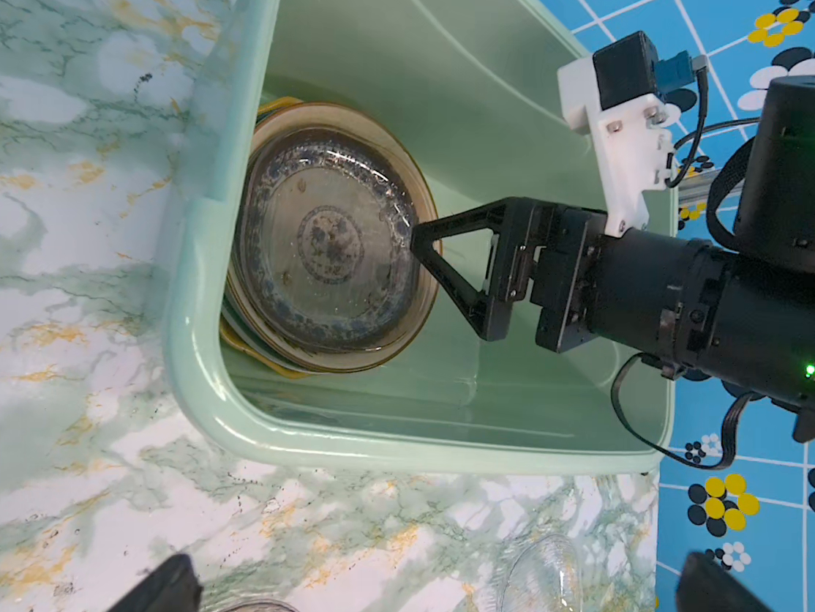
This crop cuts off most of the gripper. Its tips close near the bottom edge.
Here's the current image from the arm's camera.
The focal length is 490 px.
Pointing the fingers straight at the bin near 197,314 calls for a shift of 0.07 m to the left and 0.01 m up.
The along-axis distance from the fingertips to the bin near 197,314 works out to 0.08 m.
